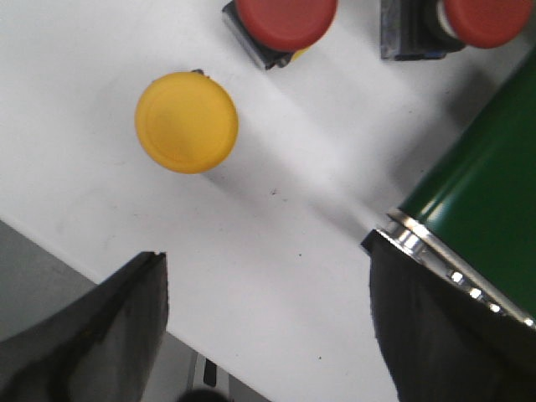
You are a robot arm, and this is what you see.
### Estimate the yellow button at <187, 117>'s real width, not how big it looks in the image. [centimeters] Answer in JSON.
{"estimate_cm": 3.8}

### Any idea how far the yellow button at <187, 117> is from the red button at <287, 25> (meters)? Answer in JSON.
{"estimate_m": 0.050}

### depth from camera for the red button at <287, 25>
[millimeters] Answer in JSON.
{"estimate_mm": 153}

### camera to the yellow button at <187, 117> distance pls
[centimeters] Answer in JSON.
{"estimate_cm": 15.3}

